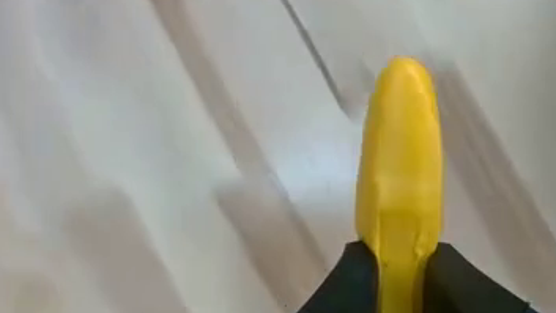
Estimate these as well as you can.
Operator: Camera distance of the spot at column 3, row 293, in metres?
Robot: 0.214 m
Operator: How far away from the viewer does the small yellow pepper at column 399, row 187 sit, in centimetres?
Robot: 9.6 cm
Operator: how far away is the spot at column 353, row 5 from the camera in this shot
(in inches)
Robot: 7.3 in
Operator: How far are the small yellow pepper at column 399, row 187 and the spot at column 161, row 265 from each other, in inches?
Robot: 5.0 in
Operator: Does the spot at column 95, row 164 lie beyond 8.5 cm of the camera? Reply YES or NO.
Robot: YES
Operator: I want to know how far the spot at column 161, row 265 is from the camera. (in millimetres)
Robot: 199 mm
